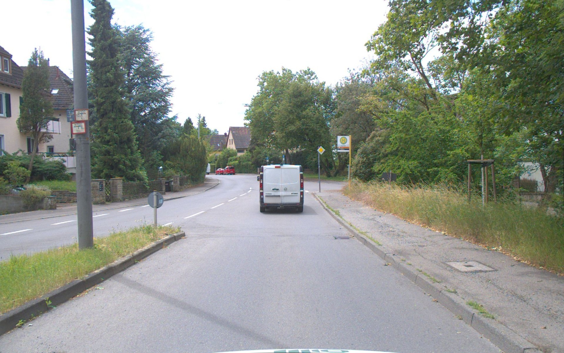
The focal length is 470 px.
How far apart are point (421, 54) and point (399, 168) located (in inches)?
393

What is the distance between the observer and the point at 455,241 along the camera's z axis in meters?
9.44

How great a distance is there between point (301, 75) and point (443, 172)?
178ft

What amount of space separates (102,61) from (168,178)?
1440cm

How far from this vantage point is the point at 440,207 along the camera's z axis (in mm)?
11954

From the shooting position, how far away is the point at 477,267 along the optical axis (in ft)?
22.9

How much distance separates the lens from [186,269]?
309 inches

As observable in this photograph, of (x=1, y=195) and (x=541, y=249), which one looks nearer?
(x=541, y=249)

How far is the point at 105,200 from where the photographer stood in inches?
1085

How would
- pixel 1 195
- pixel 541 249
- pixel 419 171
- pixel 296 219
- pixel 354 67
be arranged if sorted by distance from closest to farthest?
pixel 541 249 < pixel 296 219 < pixel 419 171 < pixel 1 195 < pixel 354 67

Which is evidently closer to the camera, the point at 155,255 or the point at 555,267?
the point at 555,267

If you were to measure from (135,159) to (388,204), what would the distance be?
68.7 ft

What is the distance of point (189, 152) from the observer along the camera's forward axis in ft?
150

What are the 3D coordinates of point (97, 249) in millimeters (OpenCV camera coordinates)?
(-3124, 1185, 7845)

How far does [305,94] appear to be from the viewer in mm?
56929

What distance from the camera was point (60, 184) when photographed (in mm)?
31768

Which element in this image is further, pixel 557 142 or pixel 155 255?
pixel 155 255

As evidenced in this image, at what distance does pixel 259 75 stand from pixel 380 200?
58.2 m

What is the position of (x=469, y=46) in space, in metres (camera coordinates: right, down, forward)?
(3.70, -2.46, 9.61)

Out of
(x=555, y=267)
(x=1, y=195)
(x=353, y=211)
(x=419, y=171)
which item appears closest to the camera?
(x=555, y=267)

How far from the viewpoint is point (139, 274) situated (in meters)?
7.44

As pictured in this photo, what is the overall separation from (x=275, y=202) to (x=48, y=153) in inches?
1208

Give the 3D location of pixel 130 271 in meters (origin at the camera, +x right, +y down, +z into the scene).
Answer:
(-2.55, 1.52, 7.76)
